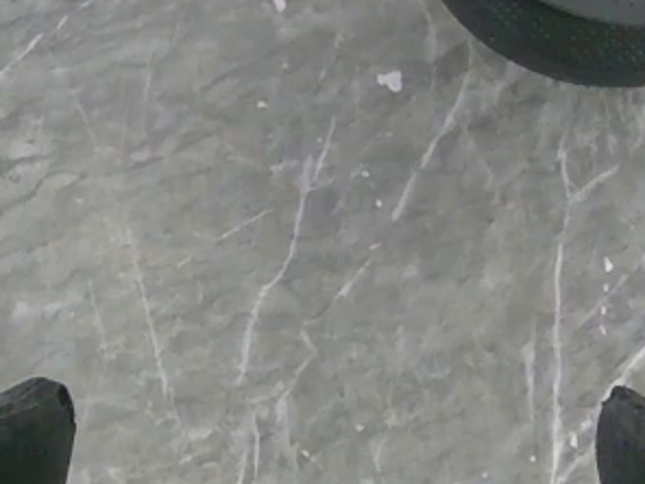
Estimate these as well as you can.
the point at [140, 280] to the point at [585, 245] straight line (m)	0.208
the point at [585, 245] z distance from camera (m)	0.436
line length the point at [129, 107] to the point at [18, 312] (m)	0.111
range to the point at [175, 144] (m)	0.459
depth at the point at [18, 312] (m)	0.442
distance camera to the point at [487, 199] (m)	0.444
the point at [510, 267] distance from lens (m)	0.435
